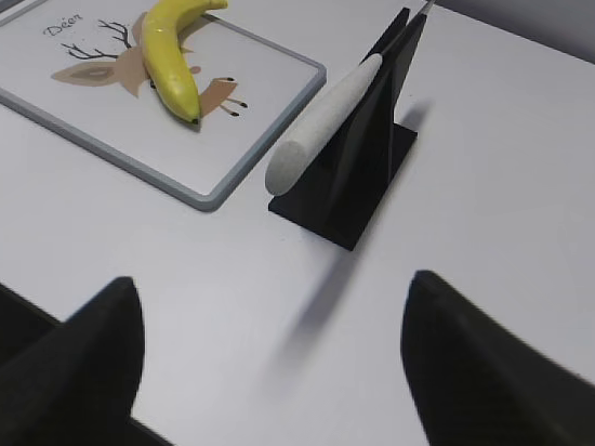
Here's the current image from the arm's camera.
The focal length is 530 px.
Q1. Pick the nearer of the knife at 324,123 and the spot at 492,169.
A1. The knife at 324,123.

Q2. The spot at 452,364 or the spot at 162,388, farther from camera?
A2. The spot at 162,388.

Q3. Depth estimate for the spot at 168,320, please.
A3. ~37.2cm.

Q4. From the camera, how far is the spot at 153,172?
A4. ~43.7cm.

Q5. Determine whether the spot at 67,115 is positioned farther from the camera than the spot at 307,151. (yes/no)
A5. Yes.

